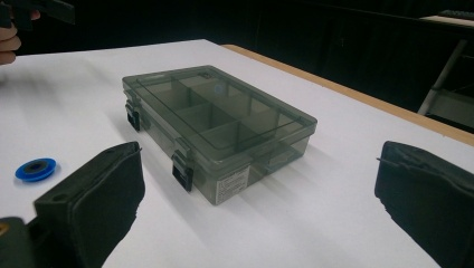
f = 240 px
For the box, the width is 0.191 m.
